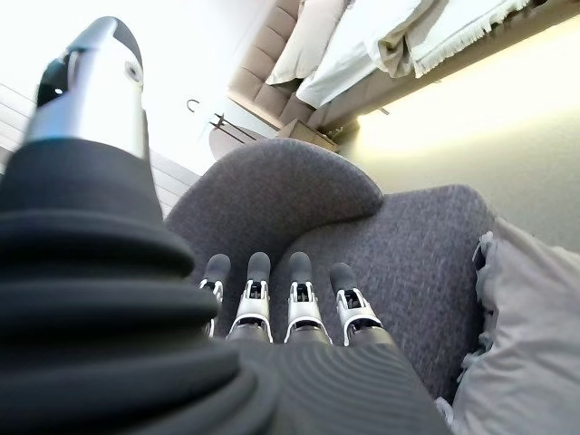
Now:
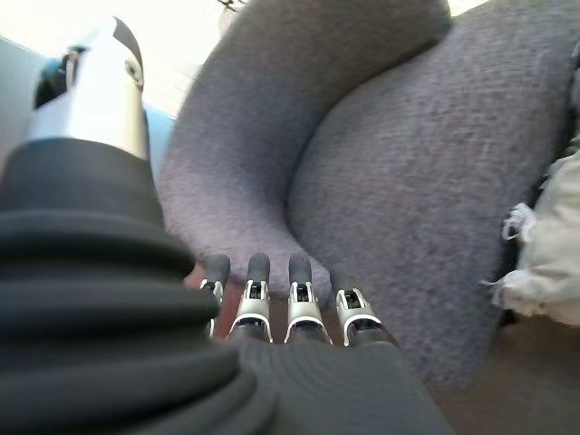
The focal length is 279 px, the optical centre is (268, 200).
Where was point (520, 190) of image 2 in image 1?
[437, 386]
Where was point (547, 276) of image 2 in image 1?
out of view
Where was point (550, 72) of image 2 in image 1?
[451, 276]
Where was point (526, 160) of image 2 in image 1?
[439, 357]
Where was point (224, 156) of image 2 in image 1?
[192, 282]
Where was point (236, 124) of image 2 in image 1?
[208, 250]
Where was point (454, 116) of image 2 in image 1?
[381, 298]
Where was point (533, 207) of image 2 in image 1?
[452, 401]
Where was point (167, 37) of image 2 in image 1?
[162, 148]
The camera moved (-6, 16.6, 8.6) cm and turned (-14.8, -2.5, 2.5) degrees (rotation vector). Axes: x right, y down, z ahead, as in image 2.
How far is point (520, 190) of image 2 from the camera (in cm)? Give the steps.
In image 1: (437, 386)
Lens distortion: too large to triangulate
Depth ≈ 39.4 cm
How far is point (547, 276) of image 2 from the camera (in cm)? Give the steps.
In image 1: out of view, so can't triangulate
Depth ≈ 33.6 cm
